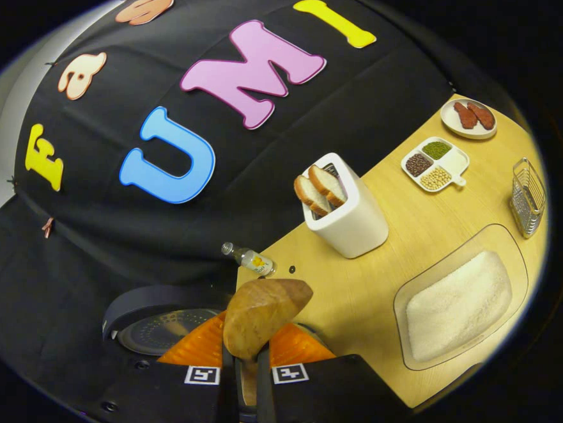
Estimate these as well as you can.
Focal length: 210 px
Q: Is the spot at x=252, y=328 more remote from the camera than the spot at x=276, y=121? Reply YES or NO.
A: NO
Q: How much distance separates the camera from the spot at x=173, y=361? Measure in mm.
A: It's 58mm away.
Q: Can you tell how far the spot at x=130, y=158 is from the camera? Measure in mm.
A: Around 529mm.
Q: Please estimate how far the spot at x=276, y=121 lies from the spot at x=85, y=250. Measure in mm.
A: Around 955mm.
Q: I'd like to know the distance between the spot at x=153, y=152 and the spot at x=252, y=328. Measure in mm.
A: Close to 678mm.
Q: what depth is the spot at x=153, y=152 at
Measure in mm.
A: Depth: 550mm.
